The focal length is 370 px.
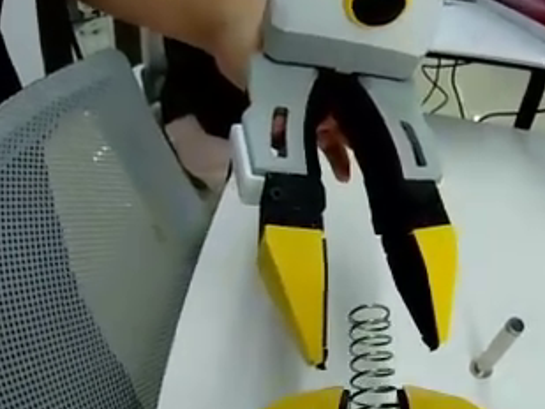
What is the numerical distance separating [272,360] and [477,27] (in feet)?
1.551

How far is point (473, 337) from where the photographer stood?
22.6 centimetres

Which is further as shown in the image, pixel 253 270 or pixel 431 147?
pixel 253 270

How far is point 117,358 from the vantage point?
21.3 cm

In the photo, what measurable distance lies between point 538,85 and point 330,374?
62.0 centimetres

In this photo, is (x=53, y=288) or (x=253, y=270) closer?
(x=53, y=288)

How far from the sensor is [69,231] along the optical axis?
206mm

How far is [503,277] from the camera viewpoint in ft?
0.876

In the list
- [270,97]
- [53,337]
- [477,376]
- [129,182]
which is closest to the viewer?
[270,97]

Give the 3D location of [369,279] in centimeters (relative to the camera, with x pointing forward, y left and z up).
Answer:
(27.6, -7.3, -5.7)

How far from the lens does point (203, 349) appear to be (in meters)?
0.234

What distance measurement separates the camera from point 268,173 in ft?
0.466

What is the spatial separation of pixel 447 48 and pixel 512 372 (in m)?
0.321

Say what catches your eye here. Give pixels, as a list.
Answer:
- spring (371, 349)

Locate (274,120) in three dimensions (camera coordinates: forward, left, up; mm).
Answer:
(154, 0, 35)

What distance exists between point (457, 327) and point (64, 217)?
27.4cm

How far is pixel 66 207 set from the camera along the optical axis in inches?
8.12

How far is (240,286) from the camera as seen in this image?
10.85 inches
